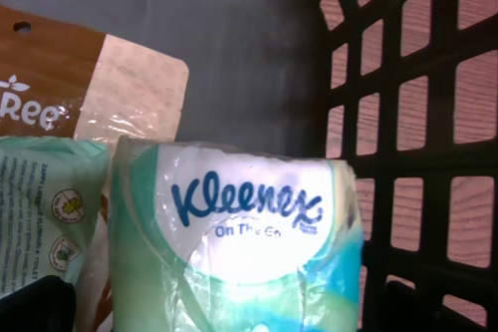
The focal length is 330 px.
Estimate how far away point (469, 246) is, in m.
0.093
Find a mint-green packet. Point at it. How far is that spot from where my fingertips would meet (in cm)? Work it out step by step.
Where the fingertips would meet: at (220, 294), depth ≈ 9.5 cm
Mint-green packet: at (236, 234), depth ≈ 6.1 cm
Ahead = object depth - fingertip depth = 6.1 - 9.5 = -3.4 cm
Right of the fingertips ≈ 0.3 cm
Down from the fingertips ≈ -2.3 cm
Distance = √(ahead² + right² + down²) = √((-3.4)² + 0.3² + (-2.3)²) = 4.1 cm
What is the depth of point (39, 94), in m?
0.137
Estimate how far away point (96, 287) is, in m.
0.148
